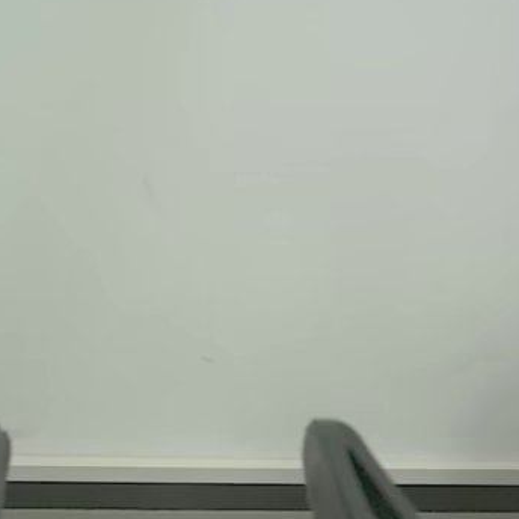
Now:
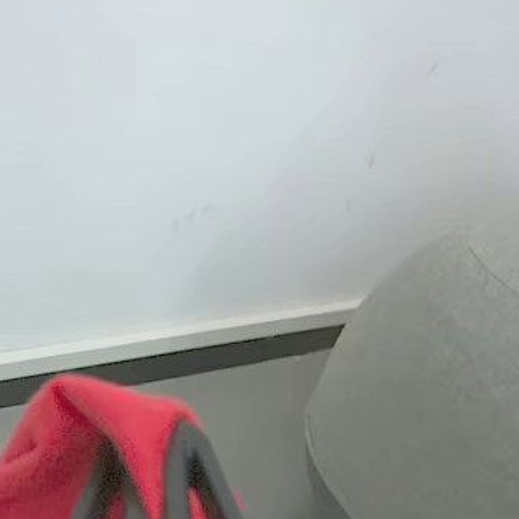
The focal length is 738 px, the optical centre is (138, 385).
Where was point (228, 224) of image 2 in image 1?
[514, 369]
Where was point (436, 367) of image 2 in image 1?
out of view
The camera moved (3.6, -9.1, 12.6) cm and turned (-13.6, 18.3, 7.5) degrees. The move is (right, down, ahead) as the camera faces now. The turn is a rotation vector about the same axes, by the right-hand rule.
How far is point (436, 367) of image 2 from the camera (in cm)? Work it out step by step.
Match in image 1: out of view, so can't triangulate
Estimated depth ~ 49.5 cm
